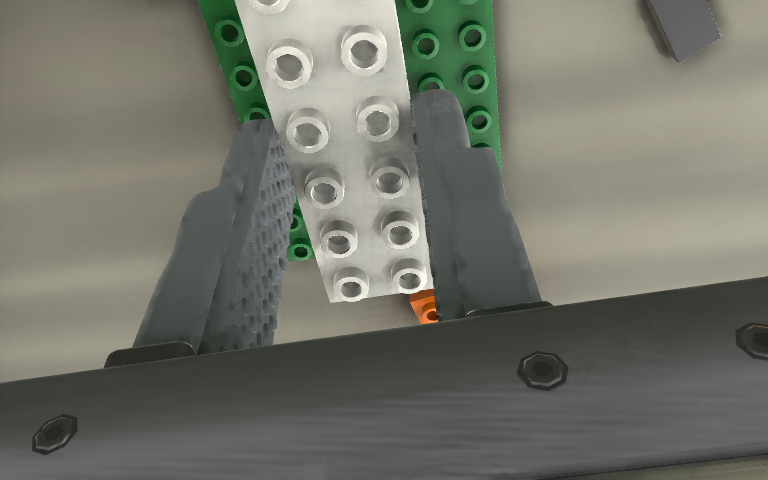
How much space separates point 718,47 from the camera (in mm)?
225

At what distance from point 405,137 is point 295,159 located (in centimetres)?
2.7

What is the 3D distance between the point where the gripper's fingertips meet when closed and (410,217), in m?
0.02

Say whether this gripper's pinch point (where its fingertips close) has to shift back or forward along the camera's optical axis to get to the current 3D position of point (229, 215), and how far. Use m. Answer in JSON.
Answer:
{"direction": "back", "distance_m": 0.037}

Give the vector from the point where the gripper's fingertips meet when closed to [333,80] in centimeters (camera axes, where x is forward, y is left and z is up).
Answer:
(-1.6, 0.3, 1.1)

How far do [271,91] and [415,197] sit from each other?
0.04 metres

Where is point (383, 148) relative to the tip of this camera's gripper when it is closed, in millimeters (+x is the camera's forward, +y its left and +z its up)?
(-5, -8, -2)

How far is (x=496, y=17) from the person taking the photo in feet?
0.71

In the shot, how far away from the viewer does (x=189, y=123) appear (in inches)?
9.32

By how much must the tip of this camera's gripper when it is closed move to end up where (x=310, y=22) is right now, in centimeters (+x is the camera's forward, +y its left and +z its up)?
(-2.4, 0.7, 2.1)

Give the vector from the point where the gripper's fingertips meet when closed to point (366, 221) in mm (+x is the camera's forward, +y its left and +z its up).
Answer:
(8, -4, -19)

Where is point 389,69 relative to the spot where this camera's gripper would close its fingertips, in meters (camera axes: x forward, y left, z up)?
(-0.017, -0.009, 0.013)

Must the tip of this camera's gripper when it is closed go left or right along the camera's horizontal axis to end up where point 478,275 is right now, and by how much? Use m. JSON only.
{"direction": "right", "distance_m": 0.022}

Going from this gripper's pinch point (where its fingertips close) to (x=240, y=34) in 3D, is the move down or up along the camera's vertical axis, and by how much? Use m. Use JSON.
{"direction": "up", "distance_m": 0.044}

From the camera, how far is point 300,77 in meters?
0.13

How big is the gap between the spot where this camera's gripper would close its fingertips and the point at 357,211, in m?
0.02

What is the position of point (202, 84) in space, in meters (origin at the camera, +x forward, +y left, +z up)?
(0.227, 0.067, 0.057)

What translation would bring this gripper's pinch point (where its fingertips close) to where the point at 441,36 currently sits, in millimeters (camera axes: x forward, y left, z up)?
(62, -28, 46)

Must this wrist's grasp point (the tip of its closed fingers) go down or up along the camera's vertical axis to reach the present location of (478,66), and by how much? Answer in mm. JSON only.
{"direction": "up", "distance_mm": 37}

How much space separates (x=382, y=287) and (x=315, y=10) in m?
0.08
